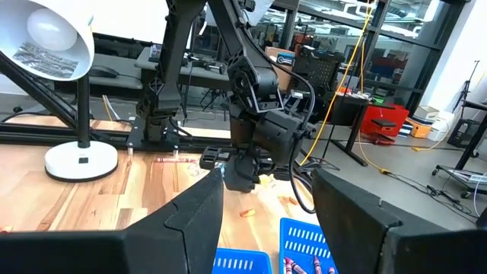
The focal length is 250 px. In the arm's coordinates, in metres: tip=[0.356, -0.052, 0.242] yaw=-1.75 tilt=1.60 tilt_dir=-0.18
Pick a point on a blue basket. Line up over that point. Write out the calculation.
Blue basket: at (303, 244)
Going straight down, the gripper lands: below the picture
Offset right in the picture ≈ 0.126 m
Offset up in the picture ≈ 0.225 m
Picture right, in the arm's axes = (cos(yaw), sin(yaw)) = (cos(-1.75), sin(-1.75)) = (-0.178, -0.984)
Picture up, in the arm's axes = (-sin(yaw), cos(yaw)) = (0.984, -0.178)
Move = offset right · picture right + offset up · picture up = 0.126 · (-0.178, -0.984) + 0.225 · (0.984, -0.178) = (0.199, -0.164) m
Target = tip + move = (0.356, -0.052) + (0.199, -0.164) = (0.555, -0.216) m
Length of the move = √(0.199² + (-0.164)²) = 0.258 m
Lined up to begin with (within 0.02 m)? 0.258 ≥ 0.02, so no
